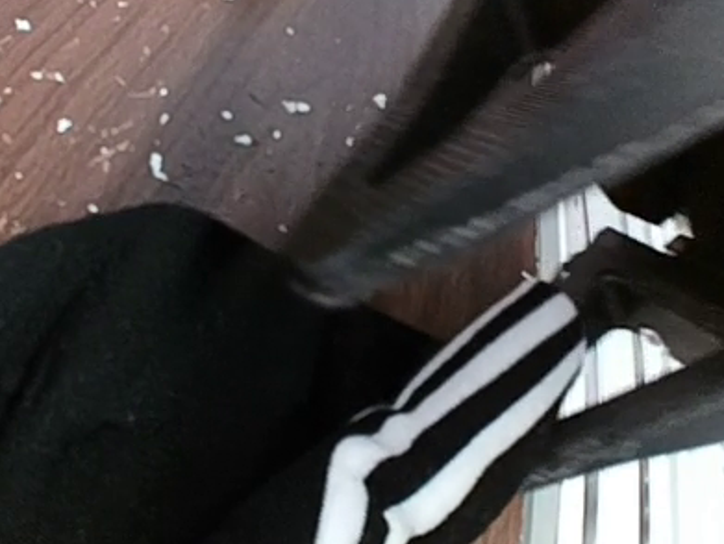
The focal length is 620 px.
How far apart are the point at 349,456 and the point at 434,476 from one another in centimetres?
1.4

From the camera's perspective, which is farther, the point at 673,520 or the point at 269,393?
the point at 673,520

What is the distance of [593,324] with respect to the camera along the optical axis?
13.2cm

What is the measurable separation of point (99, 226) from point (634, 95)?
0.087m

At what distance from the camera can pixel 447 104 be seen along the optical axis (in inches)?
3.60

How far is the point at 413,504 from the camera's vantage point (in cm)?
8.9

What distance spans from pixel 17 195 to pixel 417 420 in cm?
8.1

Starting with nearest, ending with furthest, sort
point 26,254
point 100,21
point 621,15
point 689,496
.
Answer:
point 621,15, point 26,254, point 100,21, point 689,496

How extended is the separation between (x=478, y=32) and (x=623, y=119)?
0.038 m

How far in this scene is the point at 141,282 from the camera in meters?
0.104

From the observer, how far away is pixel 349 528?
3.25 inches

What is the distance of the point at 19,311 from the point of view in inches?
3.47

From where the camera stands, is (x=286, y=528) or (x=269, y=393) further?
(x=269, y=393)

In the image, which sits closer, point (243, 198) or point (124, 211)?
point (124, 211)

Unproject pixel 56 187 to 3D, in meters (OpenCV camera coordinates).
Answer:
(-0.056, -0.016, 0.105)

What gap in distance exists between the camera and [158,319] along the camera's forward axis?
0.103 metres

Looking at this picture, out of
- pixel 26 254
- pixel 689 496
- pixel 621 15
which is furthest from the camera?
pixel 689 496

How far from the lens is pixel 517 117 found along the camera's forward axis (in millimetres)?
71

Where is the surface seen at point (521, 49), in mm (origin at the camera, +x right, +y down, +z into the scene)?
(27, -38, 99)

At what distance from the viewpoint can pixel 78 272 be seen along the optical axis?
97 millimetres

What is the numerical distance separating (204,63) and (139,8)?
0.073ft

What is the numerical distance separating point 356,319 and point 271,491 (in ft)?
0.147

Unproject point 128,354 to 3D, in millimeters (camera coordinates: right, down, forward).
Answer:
(-39, 14, 97)
